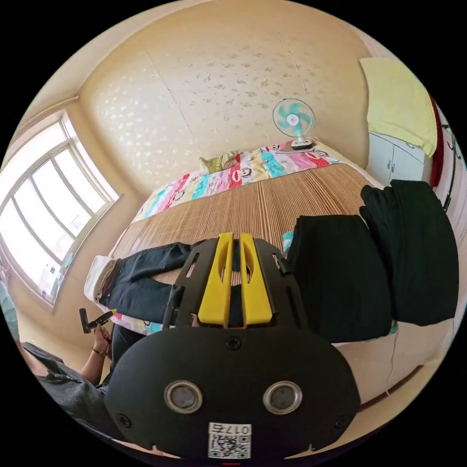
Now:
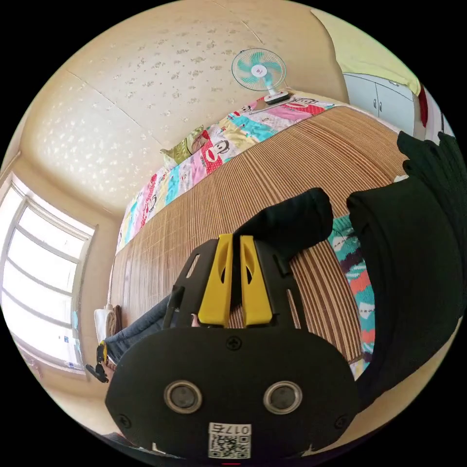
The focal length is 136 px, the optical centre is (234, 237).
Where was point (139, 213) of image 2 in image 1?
[165, 199]
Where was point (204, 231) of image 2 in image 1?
[213, 223]
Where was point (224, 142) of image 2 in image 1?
[248, 170]
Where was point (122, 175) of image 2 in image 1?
[161, 163]
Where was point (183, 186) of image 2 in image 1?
[208, 191]
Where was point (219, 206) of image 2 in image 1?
[228, 211]
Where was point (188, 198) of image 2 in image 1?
[209, 201]
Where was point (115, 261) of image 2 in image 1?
[129, 227]
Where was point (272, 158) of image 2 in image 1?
[273, 192]
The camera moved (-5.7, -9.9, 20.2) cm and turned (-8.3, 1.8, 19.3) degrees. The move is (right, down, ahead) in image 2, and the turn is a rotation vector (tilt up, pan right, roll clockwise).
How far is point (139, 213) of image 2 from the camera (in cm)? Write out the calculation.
Same point in image 1: (165, 199)
Lens distortion: too large to triangulate
Estimated depth ≈ 94.1 cm
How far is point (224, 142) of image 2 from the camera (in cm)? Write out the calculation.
Same point in image 1: (248, 170)
Lens distortion: too large to triangulate
Estimated depth ≈ 66.9 cm
